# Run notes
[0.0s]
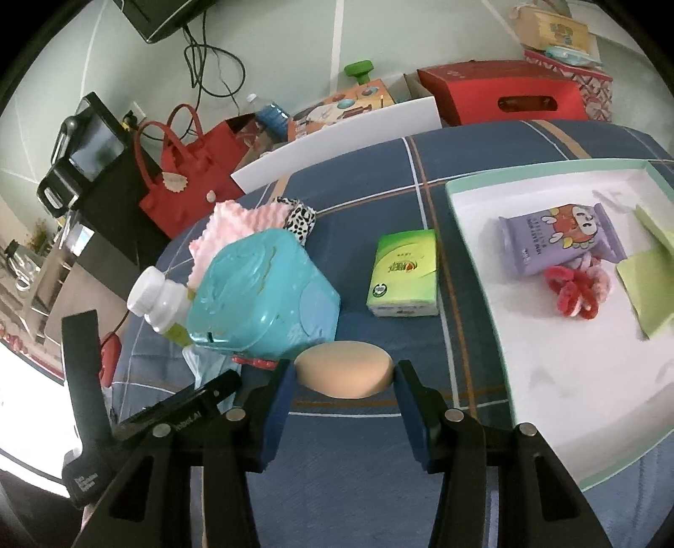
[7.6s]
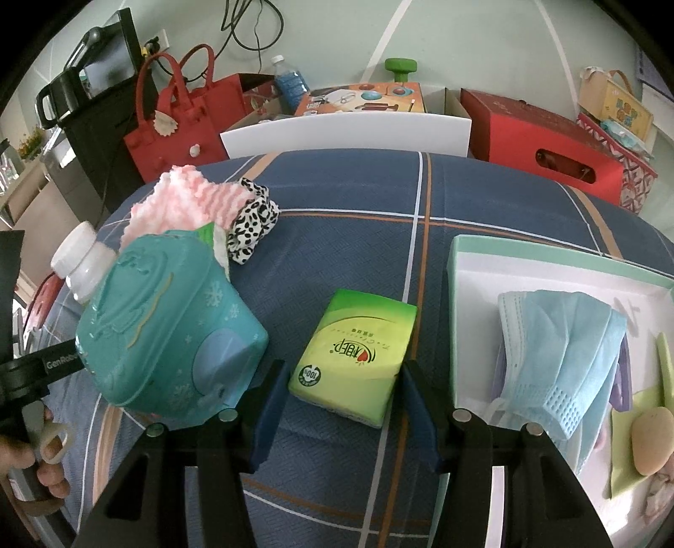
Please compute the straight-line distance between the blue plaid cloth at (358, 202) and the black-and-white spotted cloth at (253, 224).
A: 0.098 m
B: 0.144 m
A
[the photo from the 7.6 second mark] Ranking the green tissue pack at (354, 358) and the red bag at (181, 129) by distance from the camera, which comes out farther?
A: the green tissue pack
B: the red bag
B
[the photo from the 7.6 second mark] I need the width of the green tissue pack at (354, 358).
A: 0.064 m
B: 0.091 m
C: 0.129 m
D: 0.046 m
D
